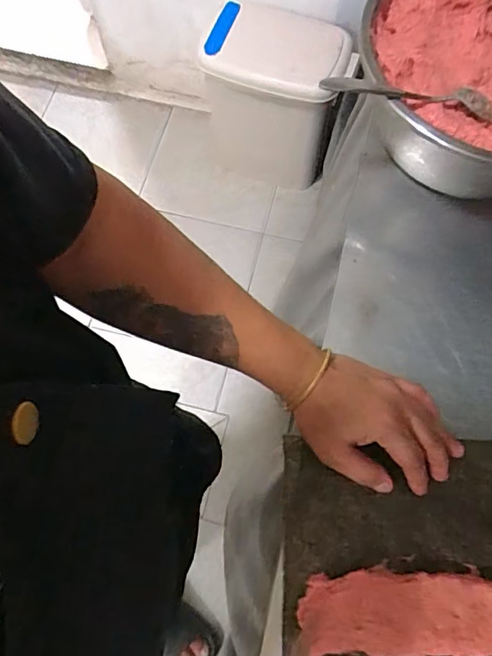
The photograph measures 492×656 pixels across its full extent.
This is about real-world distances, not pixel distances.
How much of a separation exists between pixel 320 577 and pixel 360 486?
82mm

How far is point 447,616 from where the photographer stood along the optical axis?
40.9 cm

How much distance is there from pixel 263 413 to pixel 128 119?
1.009 metres

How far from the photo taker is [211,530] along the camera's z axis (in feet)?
3.882

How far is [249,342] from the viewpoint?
415 mm

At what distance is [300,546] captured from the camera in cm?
43.5

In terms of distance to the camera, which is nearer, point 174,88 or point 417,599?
point 417,599

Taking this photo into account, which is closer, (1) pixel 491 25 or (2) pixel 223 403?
(1) pixel 491 25

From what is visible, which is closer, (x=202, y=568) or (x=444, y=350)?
(x=444, y=350)

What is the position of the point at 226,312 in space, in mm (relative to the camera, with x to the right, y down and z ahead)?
(-15, -13, 405)

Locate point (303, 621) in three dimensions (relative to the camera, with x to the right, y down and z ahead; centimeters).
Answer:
(4.7, 23.4, 40.7)

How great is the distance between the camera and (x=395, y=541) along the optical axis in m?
0.442

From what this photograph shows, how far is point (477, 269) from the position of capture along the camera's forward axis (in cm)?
53.7

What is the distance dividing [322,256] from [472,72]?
35.2 centimetres

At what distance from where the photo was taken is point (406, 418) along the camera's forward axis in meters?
0.413

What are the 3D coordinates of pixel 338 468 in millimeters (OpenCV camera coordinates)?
(79, 120, 431)

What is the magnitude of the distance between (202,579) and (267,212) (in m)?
0.974

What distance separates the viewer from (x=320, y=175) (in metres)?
1.435

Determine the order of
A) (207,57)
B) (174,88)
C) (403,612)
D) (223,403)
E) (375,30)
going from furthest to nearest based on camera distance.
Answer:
(174,88), (223,403), (207,57), (375,30), (403,612)

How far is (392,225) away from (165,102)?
121.0 centimetres

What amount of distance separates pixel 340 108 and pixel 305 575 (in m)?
1.047

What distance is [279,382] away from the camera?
42.7 cm

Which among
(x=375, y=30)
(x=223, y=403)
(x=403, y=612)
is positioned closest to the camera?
(x=403, y=612)
